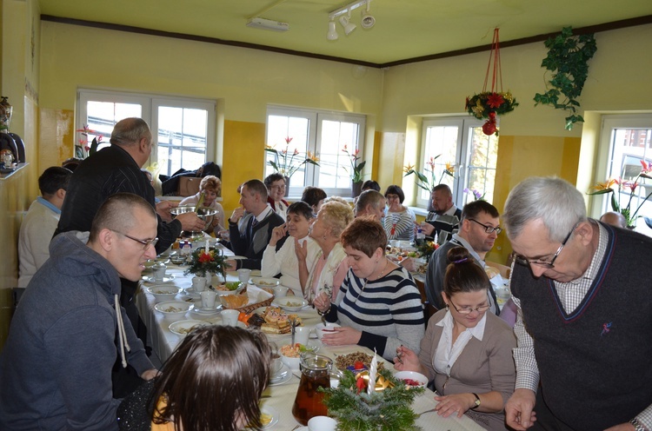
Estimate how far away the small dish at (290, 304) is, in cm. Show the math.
Endpoints: (272, 303), (306, 303)
Actual size ≈ 20.2 cm
Size in pixels = 306 − 272 = 34 px
Focal length ≈ 520 px
Distance = focal length × actual size / size in pixels = 520 × 20.2 / 34 = 308.9 cm
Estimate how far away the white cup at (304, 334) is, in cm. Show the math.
Endpoints: (303, 326), (303, 345)
Actual size ≈ 8.8 cm
Size in pixels = 345 − 326 = 19 px
Distance = focal length × actual size / size in pixels = 520 × 8.8 / 19 = 240.8 cm
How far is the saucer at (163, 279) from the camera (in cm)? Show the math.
Endpoints: (141, 279), (174, 278)
Actual size ≈ 23.2 cm
Size in pixels = √((174 − 141)² + (279 − 278)²) = 33 px
Distance = focal length × actual size / size in pixels = 520 × 23.2 / 33 = 365.6 cm
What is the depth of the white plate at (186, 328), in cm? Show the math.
Endpoints: (171, 333), (207, 322)
Actual size ≈ 18.8 cm
Size in pixels = √((207 − 171)² + (333 − 322)²) = 38 px
Distance = focal length × actual size / size in pixels = 520 × 18.8 / 38 = 257.3 cm
